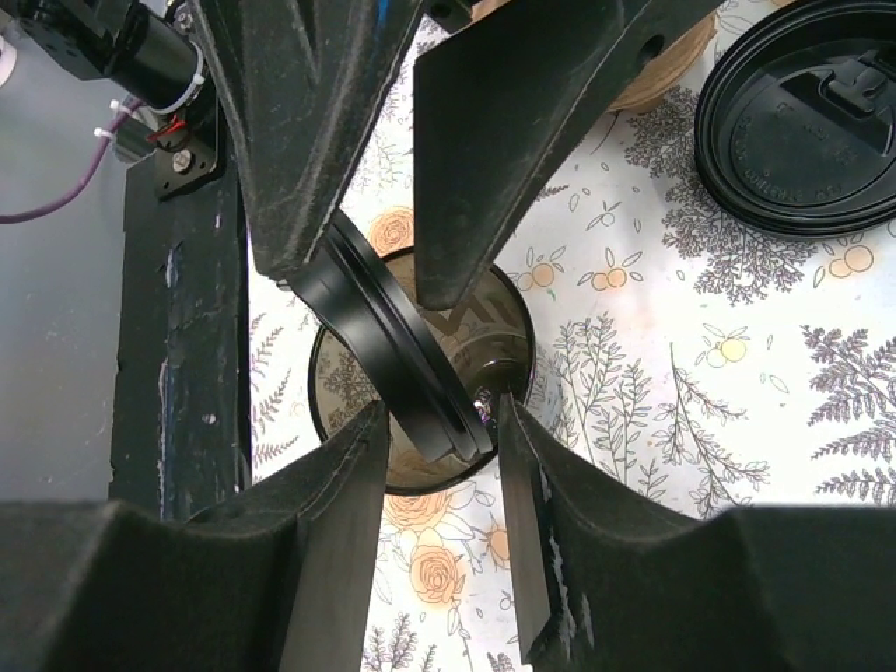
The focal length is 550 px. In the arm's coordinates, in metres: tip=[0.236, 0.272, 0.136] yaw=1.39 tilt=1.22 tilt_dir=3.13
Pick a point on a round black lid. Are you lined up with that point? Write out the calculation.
Round black lid: at (794, 146)
Spot straight below the gripper: (443, 412)
Gap right in the picture ≈ 0.112 m
Gap up in the picture ≈ 0.113 m
Picture right, in the arm's axes = (cos(yaw), sin(yaw)) = (cos(1.39), sin(1.39)) = (0.180, 0.984)
Picture up, in the arm's axes = (-sin(yaw), cos(yaw)) = (-0.984, 0.180)
Move = gap right × picture right + gap up × picture up = 0.112 × (0.180, 0.984) + 0.113 × (-0.984, 0.180) = (-0.091, 0.131) m
Goal = tip + move = (0.236, 0.272) + (-0.091, 0.131) = (0.145, 0.403) m
Distance to move = √((-0.091)² + 0.131²) = 0.160 m
Lined up (within 0.02 m)? 0.160 ≥ 0.02, so no
